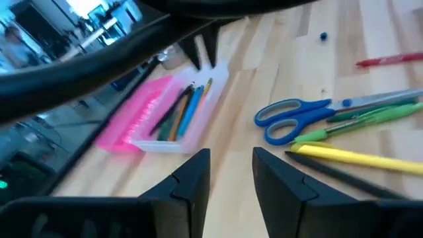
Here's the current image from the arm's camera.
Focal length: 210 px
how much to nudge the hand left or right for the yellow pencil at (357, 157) Right: 13 cm
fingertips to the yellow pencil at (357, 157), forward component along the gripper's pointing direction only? About 9 cm
